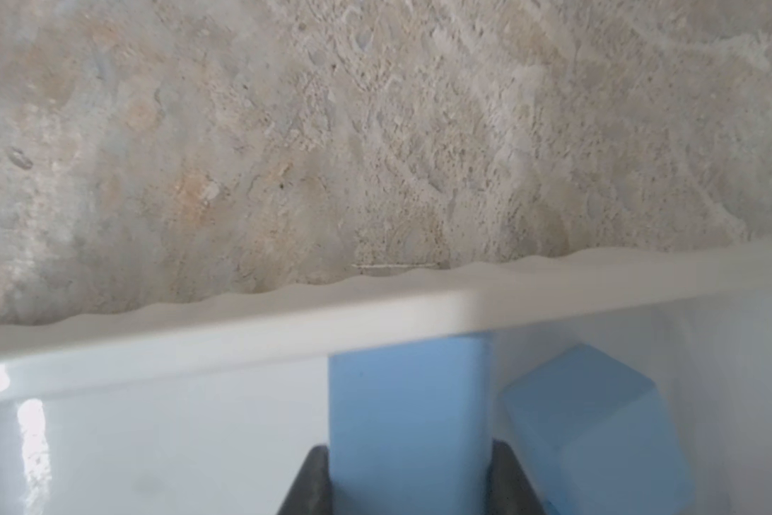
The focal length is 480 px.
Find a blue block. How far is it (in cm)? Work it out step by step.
Location: (413, 508)
Edge pixels: (329, 464), (488, 464)
Size in pixels = 488 − 329 = 159 px
Actual size ≈ 2.6 cm
Depth = focal length × actual size ÷ size in pixels = 480 × 2.6 ÷ 159 = 7.8 cm
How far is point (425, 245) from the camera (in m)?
0.139
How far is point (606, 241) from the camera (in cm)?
15.2
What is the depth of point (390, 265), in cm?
13.6
